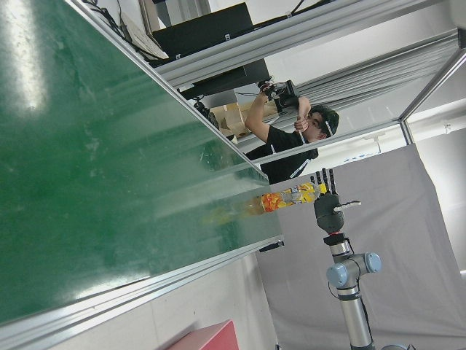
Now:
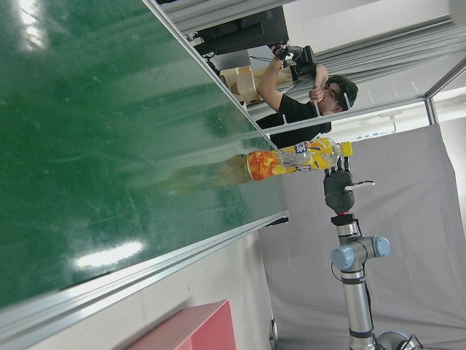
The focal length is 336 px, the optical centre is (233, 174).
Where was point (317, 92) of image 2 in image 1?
[302, 123]
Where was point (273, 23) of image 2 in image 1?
[254, 66]
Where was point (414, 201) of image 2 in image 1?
[400, 217]
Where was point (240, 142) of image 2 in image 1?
[232, 174]
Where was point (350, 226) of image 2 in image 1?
[342, 245]
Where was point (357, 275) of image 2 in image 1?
[353, 291]
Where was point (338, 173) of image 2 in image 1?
[327, 195]
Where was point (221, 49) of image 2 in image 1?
[210, 91]
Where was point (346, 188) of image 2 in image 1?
[335, 209]
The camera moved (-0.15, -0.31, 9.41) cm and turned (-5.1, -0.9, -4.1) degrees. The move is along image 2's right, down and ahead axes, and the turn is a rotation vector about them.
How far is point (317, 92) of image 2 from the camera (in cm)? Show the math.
In image 1: (302, 123)
Lens distortion: small
Corrected for the turn = (302, 123) rotated by (5.1, 0.9, 4.1) degrees = (313, 97)
Disparity in y = 97 - 92 = 5 px, too small to triangulate
Depth by eye ≈ 187.9 cm
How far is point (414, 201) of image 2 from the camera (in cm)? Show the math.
In image 1: (400, 217)
Lens distortion: small
Corrected for the turn = (400, 217) rotated by (5.1, 0.9, 4.1) degrees = (403, 199)
Disparity in x = 403 - 414 = -11 px
Pixels from centre = 403 - 233 = 170 px
Depth = (focal length × move right - pixels from centre × move ahead) / disparity = (336 × (-0.15) - 170 × 9.41) / (-11) = (-50.4 - 1599.7) / (-11) = -1650.1 / (-11) = 150.0 cm
